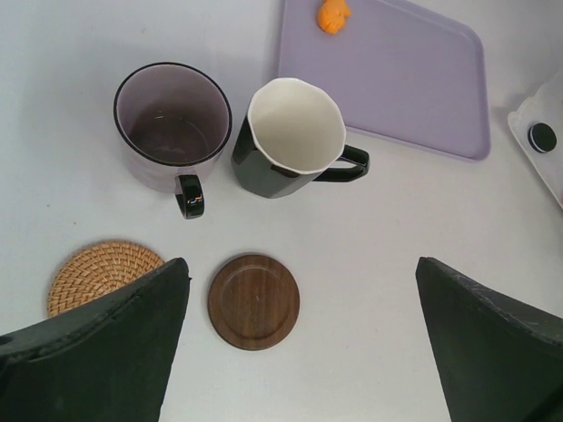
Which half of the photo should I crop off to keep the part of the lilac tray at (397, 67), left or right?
Left.
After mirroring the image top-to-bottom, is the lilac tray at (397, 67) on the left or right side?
Right.
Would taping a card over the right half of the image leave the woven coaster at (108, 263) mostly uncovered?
Yes.
